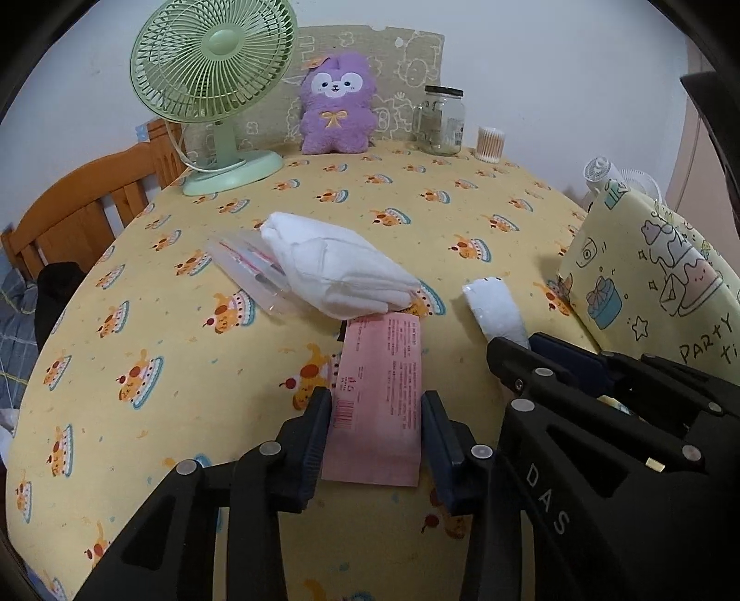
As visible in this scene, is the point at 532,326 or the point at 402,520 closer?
the point at 402,520

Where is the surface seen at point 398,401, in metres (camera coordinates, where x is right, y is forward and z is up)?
(0.011, 0.120, -0.034)

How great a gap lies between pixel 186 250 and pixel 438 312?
0.229m

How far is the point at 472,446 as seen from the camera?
7.5cm

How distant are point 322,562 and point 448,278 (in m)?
0.184

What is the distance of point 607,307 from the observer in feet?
0.448

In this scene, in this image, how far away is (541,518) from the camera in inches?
1.63

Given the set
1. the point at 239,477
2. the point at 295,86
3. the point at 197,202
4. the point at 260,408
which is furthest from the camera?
the point at 295,86

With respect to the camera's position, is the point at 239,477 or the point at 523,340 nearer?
the point at 239,477

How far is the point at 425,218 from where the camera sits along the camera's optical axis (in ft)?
0.846

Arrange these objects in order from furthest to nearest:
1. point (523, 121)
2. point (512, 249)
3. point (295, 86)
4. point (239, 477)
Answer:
point (523, 121) > point (295, 86) > point (512, 249) > point (239, 477)

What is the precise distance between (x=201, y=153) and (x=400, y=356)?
0.642m

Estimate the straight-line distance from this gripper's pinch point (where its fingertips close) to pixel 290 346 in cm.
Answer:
5.4

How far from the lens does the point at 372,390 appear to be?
0.124 m

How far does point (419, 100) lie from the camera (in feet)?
1.518

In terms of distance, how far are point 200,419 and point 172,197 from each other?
39.9 cm

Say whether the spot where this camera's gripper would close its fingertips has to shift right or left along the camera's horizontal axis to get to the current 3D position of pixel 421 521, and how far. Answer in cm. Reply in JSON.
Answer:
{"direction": "right", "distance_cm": 1.9}

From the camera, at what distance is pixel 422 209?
27.3 centimetres

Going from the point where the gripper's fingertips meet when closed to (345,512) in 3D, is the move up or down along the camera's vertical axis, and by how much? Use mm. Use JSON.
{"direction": "down", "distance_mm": 39}

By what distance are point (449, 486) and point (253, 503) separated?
0.049 m

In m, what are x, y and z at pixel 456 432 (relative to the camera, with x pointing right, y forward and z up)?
(0.027, 0.085, -0.035)

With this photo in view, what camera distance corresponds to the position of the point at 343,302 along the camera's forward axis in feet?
0.413

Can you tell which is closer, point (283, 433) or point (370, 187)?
point (283, 433)

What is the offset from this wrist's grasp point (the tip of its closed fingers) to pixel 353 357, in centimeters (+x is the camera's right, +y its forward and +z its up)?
(-0.9, 0.5, 1.8)

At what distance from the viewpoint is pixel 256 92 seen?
0.256m

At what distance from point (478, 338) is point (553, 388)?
0.263 ft

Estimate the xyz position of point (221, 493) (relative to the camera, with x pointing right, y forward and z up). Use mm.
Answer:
(-43, 61, -48)
